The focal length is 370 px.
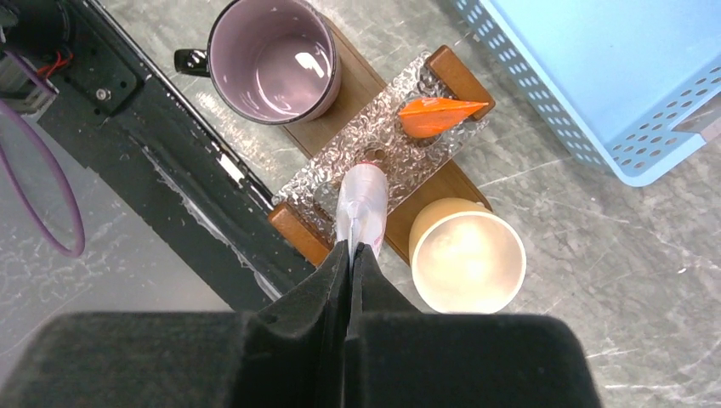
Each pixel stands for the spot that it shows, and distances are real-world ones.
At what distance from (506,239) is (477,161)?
0.12 m

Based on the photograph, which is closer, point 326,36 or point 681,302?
point 326,36

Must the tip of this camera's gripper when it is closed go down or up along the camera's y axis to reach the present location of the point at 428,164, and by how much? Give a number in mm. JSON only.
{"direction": "up", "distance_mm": 49}

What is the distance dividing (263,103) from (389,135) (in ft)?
0.39

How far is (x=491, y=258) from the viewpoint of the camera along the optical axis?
30.5cm

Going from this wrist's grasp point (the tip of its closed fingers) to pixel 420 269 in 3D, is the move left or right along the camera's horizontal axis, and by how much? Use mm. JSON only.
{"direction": "right", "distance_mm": 47}

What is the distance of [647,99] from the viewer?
354 mm

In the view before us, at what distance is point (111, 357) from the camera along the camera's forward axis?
0.101 feet

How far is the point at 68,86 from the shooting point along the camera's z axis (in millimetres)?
366

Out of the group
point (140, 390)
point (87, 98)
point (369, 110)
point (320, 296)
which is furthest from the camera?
point (87, 98)

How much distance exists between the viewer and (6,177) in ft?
1.28

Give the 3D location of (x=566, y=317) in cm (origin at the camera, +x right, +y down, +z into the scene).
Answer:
(22.2, 12.8, 40.7)

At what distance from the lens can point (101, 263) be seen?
0.41 meters

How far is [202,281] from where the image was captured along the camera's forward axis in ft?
1.34

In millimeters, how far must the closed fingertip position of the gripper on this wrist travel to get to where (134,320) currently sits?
117

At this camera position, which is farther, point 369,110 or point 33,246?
point 33,246

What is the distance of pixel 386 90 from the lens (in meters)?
0.28

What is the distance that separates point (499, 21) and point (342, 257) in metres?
0.24

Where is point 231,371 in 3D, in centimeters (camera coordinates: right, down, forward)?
(-1.1, 1.4, 3.1)

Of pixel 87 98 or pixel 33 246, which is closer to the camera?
pixel 87 98

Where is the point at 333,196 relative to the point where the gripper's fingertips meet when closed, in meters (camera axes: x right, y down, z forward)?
(-0.022, -0.023, 0.153)

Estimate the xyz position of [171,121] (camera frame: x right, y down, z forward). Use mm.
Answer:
(-200, -83, 375)

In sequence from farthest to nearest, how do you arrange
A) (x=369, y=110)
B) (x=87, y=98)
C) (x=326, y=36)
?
(x=87, y=98) > (x=369, y=110) > (x=326, y=36)

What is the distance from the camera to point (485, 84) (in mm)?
358

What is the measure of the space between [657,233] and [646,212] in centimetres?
2.7

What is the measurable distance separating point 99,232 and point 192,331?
0.46 metres

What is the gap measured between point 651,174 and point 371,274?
0.963 feet
